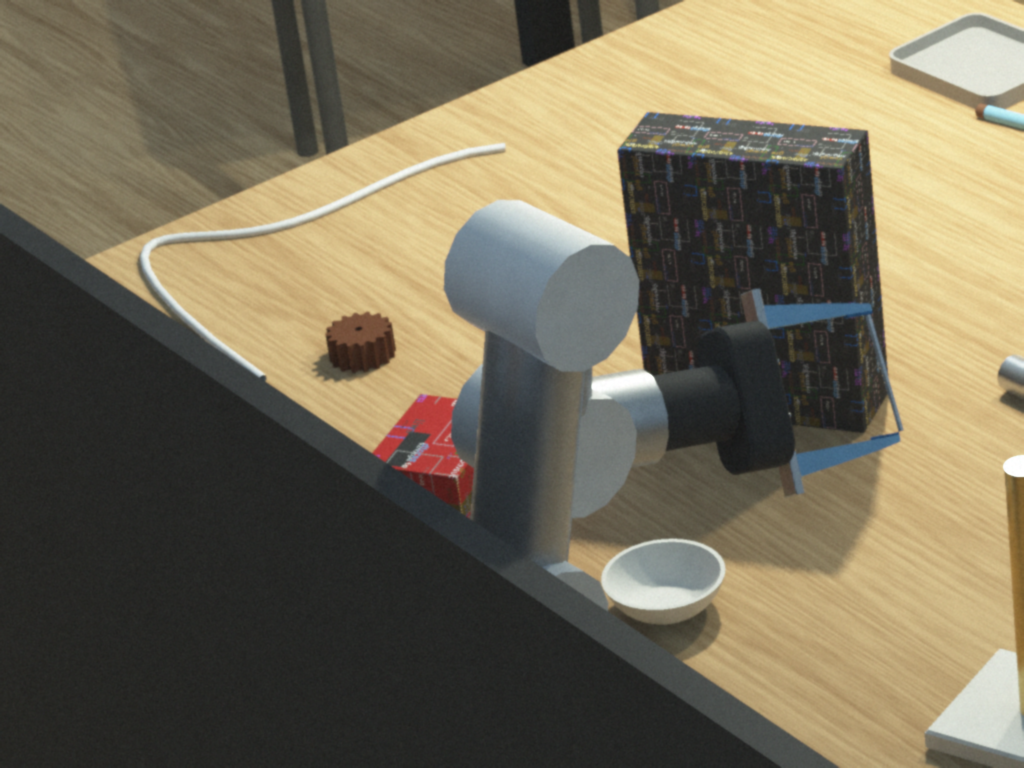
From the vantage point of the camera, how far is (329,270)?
2968mm

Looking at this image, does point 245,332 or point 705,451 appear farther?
point 245,332

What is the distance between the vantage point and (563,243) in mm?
2115

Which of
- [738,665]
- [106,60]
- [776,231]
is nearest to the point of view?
[738,665]

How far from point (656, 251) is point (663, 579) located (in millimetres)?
257

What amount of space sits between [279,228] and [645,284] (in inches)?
18.10

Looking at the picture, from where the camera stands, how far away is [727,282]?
264.4 centimetres

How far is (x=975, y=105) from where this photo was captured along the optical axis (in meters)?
3.066

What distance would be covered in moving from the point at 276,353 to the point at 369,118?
1.966 m

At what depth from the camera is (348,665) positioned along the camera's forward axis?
7.247 ft

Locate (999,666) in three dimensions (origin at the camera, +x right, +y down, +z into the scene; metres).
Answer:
(0.309, 0.179, 2.384)

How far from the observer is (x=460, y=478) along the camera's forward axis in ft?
8.242

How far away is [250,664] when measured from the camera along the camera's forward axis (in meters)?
2.336

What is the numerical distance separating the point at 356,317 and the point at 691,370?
1.932 ft

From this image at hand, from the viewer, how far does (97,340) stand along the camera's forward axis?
2.334 m

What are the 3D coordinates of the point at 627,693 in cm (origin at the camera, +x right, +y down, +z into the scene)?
(5.9, 15.8, 192.5)

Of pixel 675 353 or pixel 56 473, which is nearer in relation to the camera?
pixel 56 473
